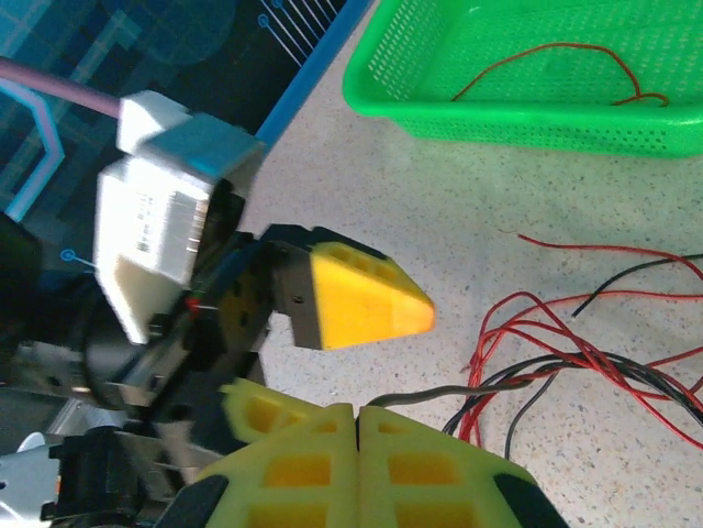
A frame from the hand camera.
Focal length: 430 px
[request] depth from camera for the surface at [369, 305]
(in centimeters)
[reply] 19.8 centimeters
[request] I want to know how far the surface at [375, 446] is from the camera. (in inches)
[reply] 2.8 inches
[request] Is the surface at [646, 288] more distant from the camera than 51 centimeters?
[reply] no
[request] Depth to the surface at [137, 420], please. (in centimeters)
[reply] 14.0 centimeters
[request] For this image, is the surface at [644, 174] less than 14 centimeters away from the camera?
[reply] no
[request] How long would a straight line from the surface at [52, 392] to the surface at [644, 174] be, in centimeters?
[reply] 43.0 centimeters
